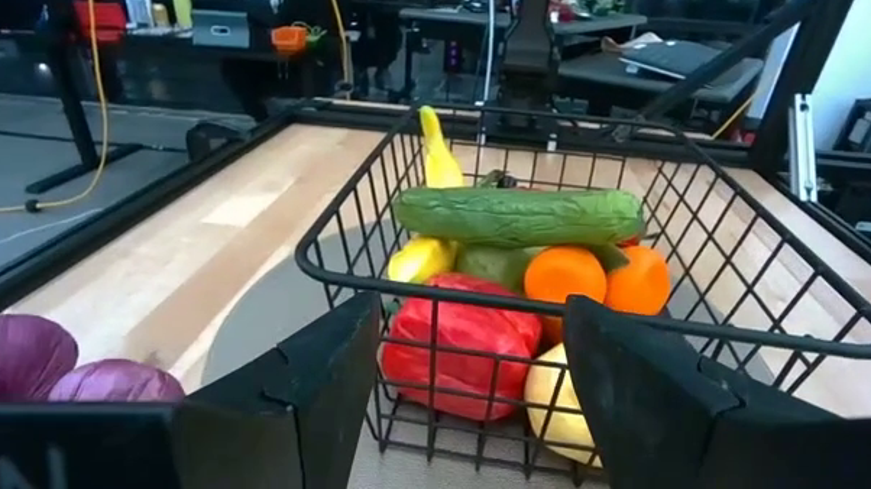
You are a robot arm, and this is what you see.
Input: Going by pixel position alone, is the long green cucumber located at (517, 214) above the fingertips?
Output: Yes.
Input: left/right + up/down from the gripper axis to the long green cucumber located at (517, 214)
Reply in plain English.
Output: Move the gripper 3.8 cm to the right and 2.6 cm down.
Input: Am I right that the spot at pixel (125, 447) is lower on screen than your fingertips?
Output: Yes.
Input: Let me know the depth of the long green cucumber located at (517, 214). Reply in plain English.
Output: 26.6 cm from the camera.
